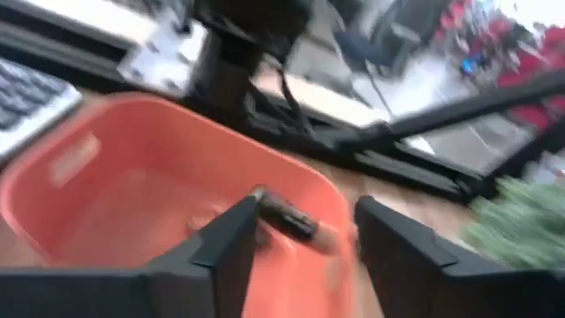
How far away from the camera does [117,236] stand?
16.5cm

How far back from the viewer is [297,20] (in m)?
0.20

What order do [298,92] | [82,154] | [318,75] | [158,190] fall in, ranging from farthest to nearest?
[318,75], [298,92], [158,190], [82,154]

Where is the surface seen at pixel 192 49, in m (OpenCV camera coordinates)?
(-0.102, -0.125, 0.317)

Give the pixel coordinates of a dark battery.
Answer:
(287, 215)

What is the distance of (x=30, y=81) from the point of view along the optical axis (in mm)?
203

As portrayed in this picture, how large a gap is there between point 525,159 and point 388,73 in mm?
2119

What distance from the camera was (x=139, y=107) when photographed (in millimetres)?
169

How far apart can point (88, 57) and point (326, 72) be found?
106.07 inches

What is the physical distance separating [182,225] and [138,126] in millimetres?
68

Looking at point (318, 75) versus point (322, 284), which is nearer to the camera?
point (322, 284)

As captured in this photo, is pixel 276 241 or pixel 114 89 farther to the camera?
pixel 114 89

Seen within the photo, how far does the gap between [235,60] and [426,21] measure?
2.31m

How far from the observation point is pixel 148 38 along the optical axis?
0.30 meters

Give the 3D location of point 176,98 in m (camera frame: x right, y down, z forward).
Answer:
(-0.095, -0.055, 0.250)

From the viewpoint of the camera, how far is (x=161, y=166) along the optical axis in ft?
0.66

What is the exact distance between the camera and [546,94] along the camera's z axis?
0.27 meters

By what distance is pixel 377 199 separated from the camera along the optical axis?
309 millimetres
